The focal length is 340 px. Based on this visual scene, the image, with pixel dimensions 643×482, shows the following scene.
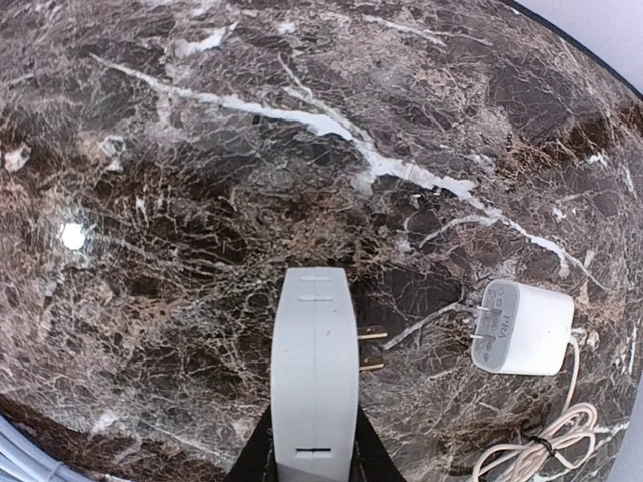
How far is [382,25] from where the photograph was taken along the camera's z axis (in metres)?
0.15

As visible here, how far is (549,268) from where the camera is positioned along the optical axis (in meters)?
0.16

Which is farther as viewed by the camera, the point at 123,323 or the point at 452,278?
the point at 452,278

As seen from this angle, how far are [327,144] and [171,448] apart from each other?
0.496 ft

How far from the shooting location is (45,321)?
118 millimetres

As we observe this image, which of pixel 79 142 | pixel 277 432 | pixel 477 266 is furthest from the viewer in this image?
pixel 477 266

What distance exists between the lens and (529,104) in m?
0.17

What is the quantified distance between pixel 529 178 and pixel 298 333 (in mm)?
164

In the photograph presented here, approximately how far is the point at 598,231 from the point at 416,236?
0.15m

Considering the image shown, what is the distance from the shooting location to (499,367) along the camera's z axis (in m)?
0.13

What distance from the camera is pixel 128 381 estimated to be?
124 millimetres

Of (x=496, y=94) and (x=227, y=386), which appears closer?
(x=227, y=386)

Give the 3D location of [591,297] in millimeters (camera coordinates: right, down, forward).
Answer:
(181, 36, 171)

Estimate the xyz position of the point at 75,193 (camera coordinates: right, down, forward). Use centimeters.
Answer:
(-10.2, -2.1, 12.3)

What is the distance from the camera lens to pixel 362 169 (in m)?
0.14

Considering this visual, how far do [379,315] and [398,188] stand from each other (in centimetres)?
5.6

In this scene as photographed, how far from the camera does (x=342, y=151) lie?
144mm
